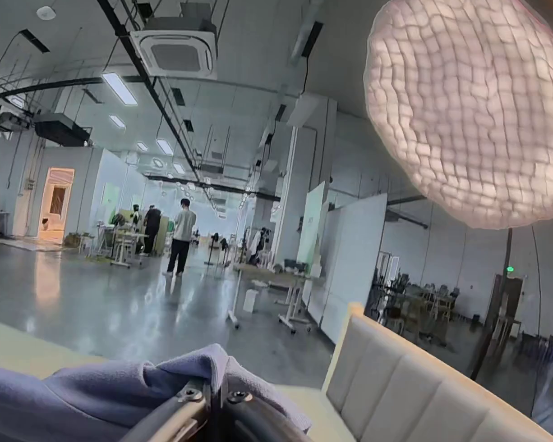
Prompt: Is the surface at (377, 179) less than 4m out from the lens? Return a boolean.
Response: false

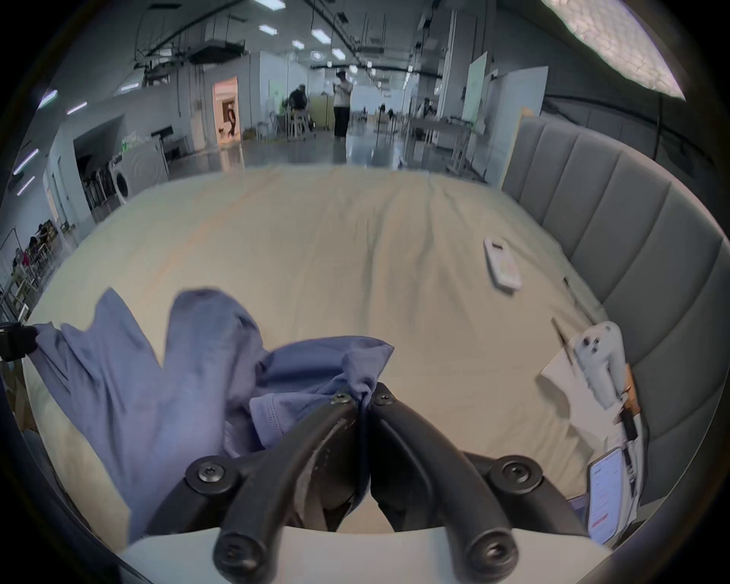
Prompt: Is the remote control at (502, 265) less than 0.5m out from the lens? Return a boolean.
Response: true

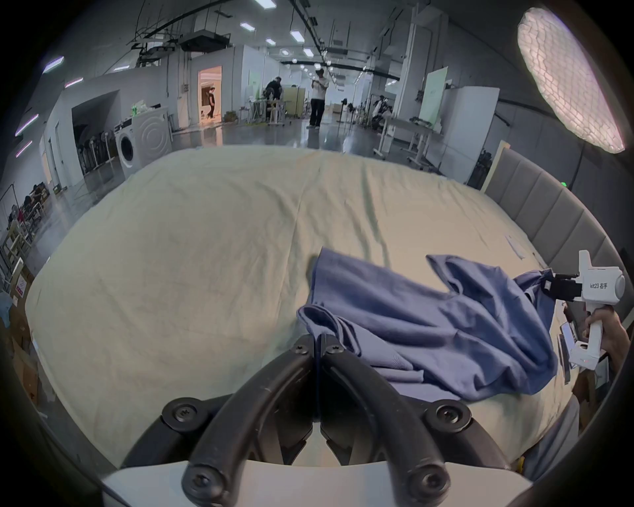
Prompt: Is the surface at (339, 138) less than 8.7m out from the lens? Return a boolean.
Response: true

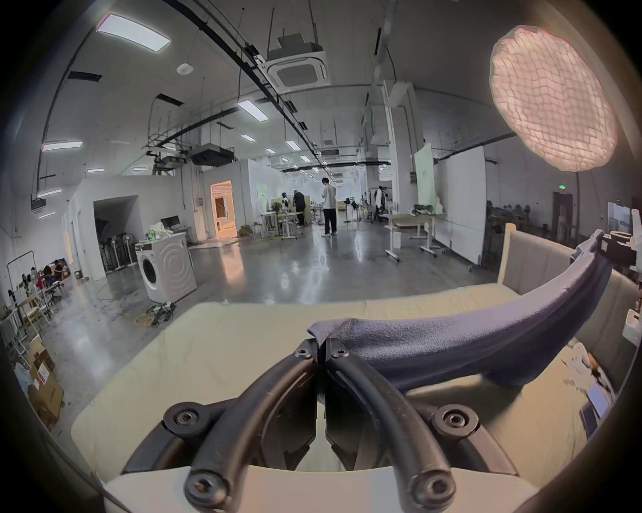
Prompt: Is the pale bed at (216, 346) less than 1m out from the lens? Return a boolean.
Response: true

